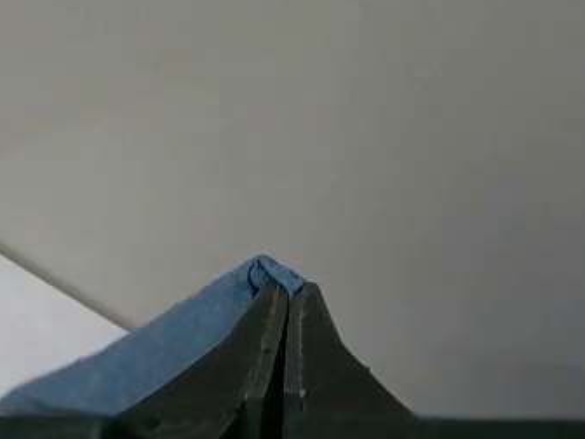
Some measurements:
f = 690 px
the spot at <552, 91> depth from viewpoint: 32.9 centimetres
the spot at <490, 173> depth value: 37.0 centimetres
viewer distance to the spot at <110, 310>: 64.3 centimetres
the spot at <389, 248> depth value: 43.3 centimetres
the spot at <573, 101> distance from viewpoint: 32.6 centimetres
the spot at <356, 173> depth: 41.6 centimetres
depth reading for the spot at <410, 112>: 37.5 centimetres
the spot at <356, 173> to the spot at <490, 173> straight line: 8.3 centimetres
